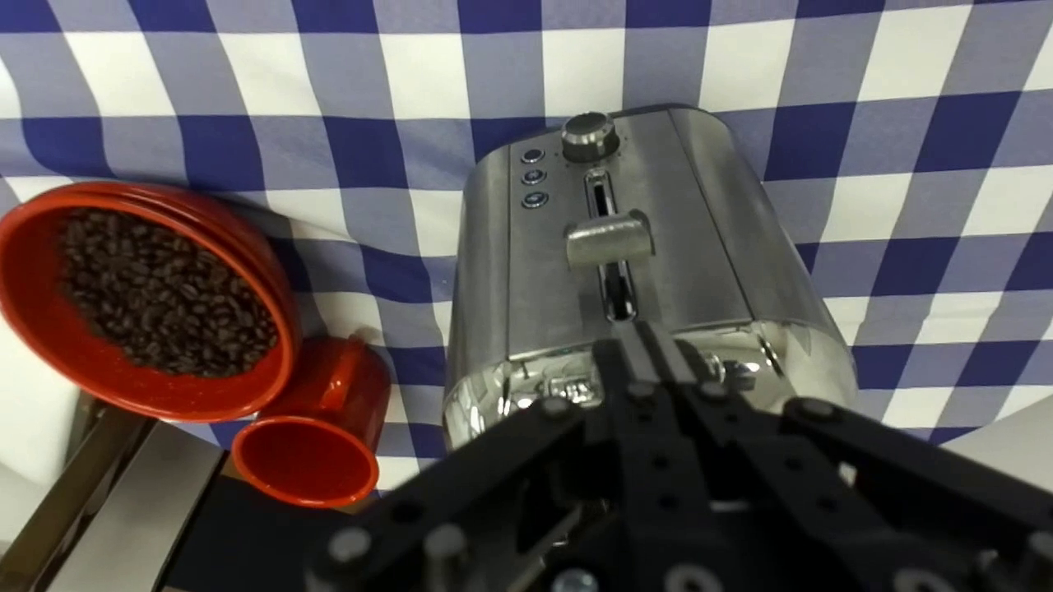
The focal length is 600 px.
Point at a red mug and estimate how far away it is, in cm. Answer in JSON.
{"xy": [305, 449], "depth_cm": 41.8}
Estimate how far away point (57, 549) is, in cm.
66.1
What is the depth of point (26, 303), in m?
0.352
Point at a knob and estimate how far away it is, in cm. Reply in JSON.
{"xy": [590, 141], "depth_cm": 26.6}
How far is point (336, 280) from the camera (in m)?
0.392
